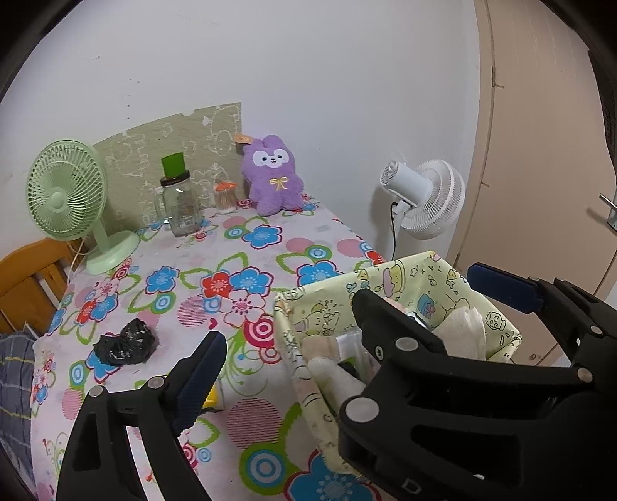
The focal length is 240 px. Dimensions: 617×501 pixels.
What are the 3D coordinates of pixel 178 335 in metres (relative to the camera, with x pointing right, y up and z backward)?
(-0.180, -0.090, -0.278)

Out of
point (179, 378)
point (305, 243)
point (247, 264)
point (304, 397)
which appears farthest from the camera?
point (305, 243)

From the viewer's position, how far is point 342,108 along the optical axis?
0.591 meters

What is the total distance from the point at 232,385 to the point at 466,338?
241 mm

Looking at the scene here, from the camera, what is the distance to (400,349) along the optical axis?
0.060 meters

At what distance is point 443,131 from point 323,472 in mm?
1125

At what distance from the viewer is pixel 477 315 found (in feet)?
0.597

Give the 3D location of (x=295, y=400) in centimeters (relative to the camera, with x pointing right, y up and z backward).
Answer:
(-1.7, -13.6, -21.9)

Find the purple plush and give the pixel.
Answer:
(272, 174)

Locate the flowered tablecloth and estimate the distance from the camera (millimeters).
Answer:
(247, 247), 441 millimeters

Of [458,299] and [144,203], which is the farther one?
[144,203]

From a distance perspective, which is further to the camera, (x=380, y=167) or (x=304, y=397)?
(x=380, y=167)

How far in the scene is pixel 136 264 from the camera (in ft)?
1.341

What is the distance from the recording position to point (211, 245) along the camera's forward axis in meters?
0.452

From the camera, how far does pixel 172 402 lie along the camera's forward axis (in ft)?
0.206

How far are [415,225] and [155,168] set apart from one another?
0.779m

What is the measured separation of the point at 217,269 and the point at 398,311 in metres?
0.364

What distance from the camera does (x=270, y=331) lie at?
0.953 feet

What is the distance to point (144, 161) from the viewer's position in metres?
0.456

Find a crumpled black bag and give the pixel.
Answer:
(125,347)
